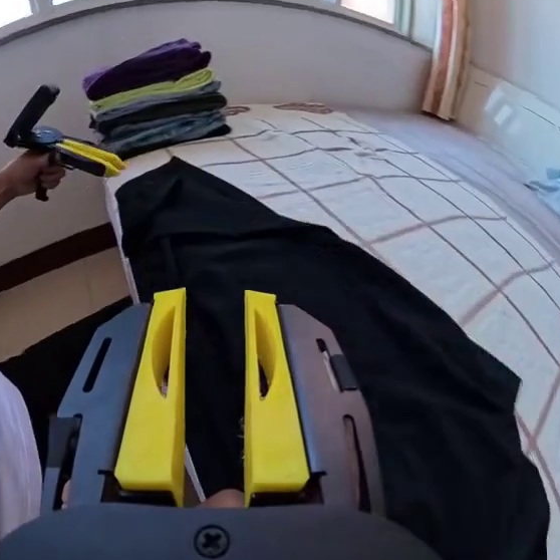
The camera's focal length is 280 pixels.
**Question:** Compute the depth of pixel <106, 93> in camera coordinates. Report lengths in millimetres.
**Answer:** 551

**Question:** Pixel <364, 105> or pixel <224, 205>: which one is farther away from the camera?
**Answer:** pixel <364, 105>

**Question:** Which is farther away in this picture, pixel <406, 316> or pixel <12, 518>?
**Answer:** pixel <406, 316>

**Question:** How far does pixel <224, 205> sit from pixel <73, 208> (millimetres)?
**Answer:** 1045

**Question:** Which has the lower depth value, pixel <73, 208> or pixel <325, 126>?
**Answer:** pixel <325, 126>

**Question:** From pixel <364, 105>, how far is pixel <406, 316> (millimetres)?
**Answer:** 1462

